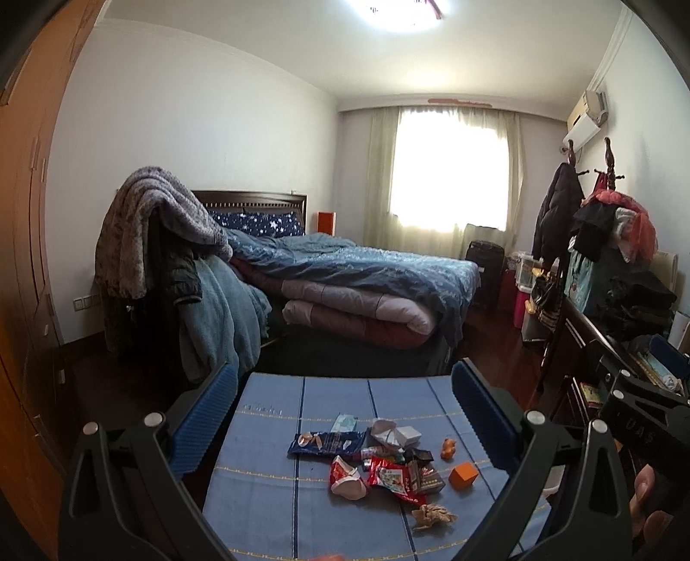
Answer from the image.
1. Distance of the crumpled silver-white paper wrapper near (385, 431) from camera < 30 inches? Reply YES or NO.
YES
2. Which sits further from the lens, the small orange figurine near (450, 449) or the pale green tissue pack near (345, 422)?
the pale green tissue pack
3. What's the z-distance of the bench near (268, 474) from the camera? I need it in inches. No need to be exact.
14 inches
4. Tell me: the small grey-white box near (408, 436) or the matte orange cube-shaped box near (464, 474), which is nearer the camera?
the matte orange cube-shaped box
5. what depth is the shiny red foil snack bag near (393, 477) at
I need it in inches. No need to be exact.
14 inches
6. I'd like to know which is nearer the camera: the dark blue glossy snack packet near (327, 442) or the crumpled red-and-white wrapper near (347, 478).
the crumpled red-and-white wrapper
7. Report the depth value at the spot at pixel (330, 244). I need it in inches. No need to be exact.
99 inches
